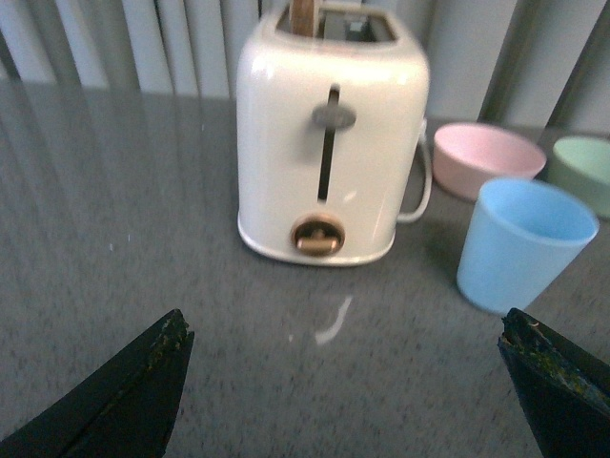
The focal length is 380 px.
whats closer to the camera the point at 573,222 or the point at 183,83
the point at 573,222
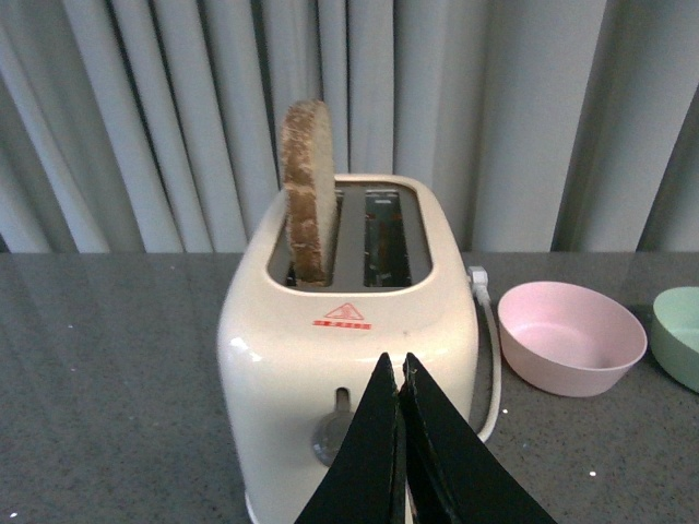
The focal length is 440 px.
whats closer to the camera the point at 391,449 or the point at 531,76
the point at 391,449
